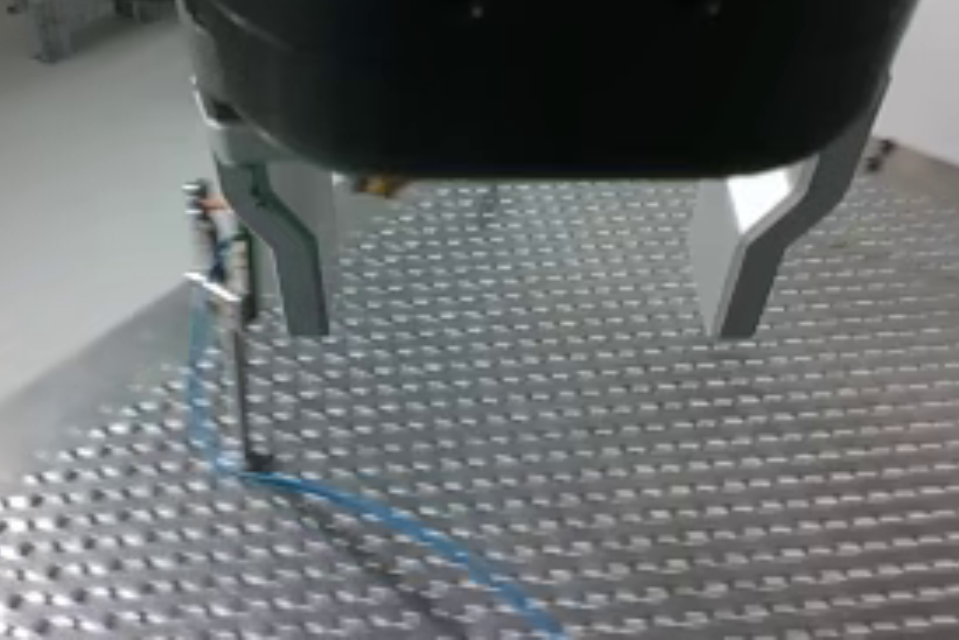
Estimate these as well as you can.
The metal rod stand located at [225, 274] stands 16 centimeters high.
